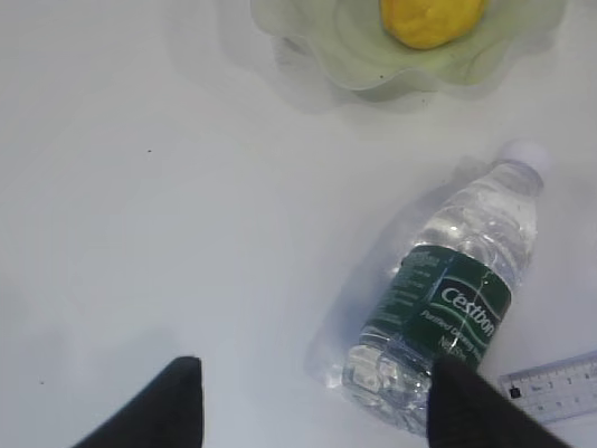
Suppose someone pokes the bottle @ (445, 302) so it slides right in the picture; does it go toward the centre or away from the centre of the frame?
away from the centre
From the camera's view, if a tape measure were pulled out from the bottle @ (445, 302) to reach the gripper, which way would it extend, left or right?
left
